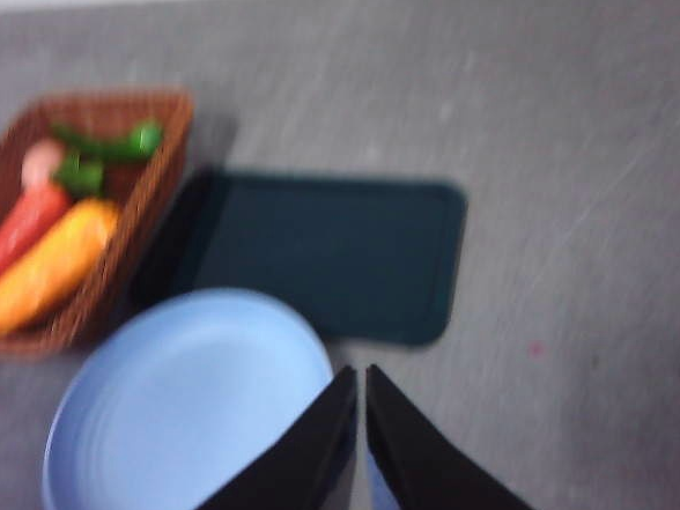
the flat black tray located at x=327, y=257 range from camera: 42.9 centimeters
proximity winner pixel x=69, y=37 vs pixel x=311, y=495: pixel x=311, y=495
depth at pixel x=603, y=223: 40.5 centimeters
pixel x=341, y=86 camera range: 56.6 centimeters
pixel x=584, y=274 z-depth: 38.2 centimeters
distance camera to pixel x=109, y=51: 70.1 centimeters
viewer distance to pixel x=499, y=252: 40.7 centimeters
